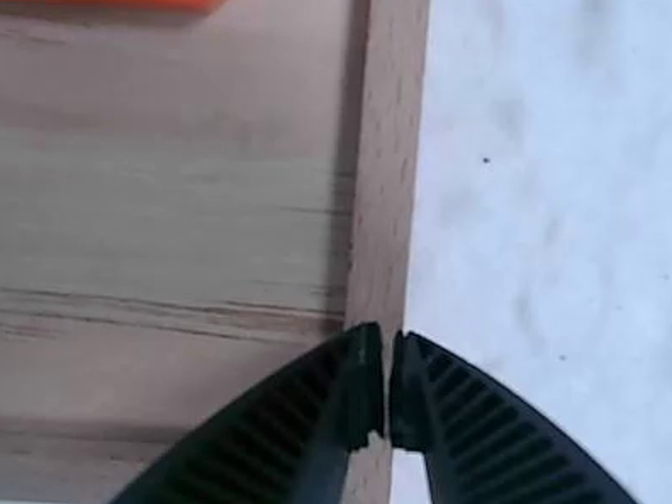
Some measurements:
Depth reading at pixel (594, 231)? In cm, please. Leave out the unit. 13.4
I'm wondering how far pixel (603, 235) is from pixel (489, 7). In cm, please. Leave out the unit. 4.5
Using depth, how far is pixel (594, 231) from pixel (375, 165)? In cm, please. Leave out the unit. 4.2
Work out how far pixel (311, 204) is from pixel (421, 190). In cm, please. Leave out the unit. 2.0
If I'm looking through this camera, how far away is pixel (489, 7)? In cm, please. Leave out the unit. 13.0
